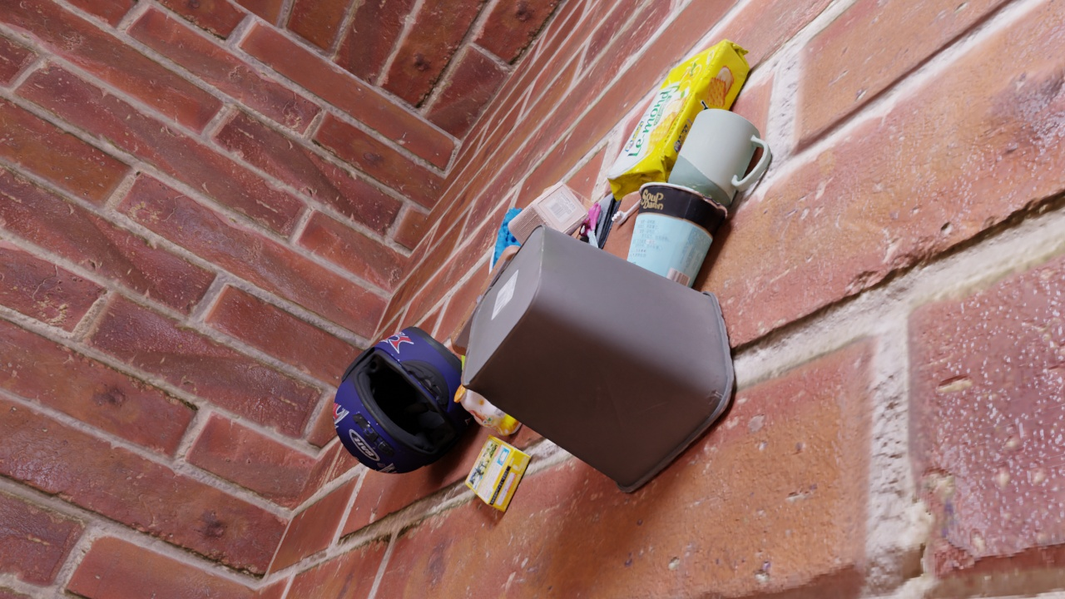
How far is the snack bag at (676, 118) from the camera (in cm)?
110.8
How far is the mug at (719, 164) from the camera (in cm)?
92.8
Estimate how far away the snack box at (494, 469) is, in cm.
113.9
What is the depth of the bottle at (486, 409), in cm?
119.1
